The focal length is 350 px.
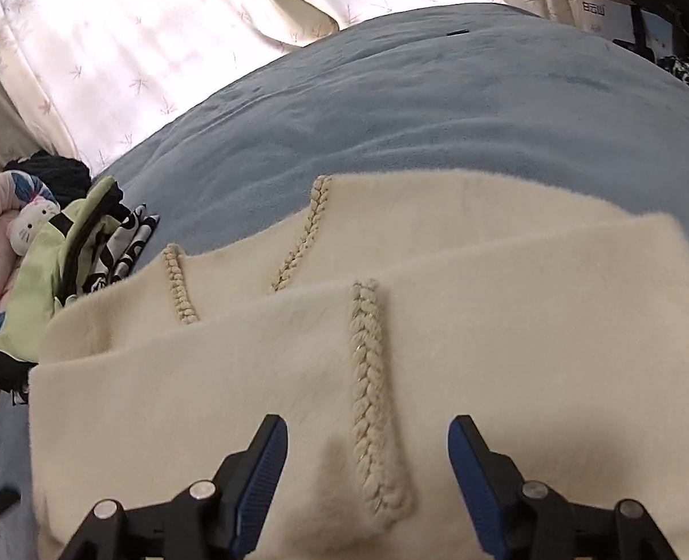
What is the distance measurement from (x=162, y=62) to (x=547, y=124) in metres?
1.125

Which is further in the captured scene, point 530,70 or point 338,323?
point 530,70

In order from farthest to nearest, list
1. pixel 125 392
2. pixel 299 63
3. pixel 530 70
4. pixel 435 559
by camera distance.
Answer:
pixel 299 63
pixel 530 70
pixel 125 392
pixel 435 559

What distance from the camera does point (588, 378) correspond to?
12.6 centimetres

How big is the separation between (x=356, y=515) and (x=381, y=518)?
12mm

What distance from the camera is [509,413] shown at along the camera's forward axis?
0.134 metres

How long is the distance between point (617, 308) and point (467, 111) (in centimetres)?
26.1

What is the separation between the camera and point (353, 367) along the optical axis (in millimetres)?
173

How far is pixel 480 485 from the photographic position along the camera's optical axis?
74mm

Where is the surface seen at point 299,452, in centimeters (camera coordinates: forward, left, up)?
(15.5, 2.3, -8.3)

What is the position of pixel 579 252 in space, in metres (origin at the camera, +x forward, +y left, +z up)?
(0.167, -0.132, 0.020)

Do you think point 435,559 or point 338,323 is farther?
point 338,323

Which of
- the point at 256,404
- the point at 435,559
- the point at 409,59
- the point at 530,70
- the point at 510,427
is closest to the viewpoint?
the point at 435,559

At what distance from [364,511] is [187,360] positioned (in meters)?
0.156

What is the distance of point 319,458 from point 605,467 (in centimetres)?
13.2

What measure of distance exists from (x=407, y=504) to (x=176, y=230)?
1.292 ft

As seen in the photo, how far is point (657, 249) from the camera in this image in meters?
0.143

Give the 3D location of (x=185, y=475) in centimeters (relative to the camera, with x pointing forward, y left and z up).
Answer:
(16.6, 9.6, -11.0)

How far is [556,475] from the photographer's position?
10.8cm

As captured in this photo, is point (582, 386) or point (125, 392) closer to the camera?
point (582, 386)

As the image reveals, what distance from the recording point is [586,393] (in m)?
0.123

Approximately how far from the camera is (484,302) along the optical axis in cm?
17.4

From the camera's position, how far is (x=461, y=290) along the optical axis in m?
0.184
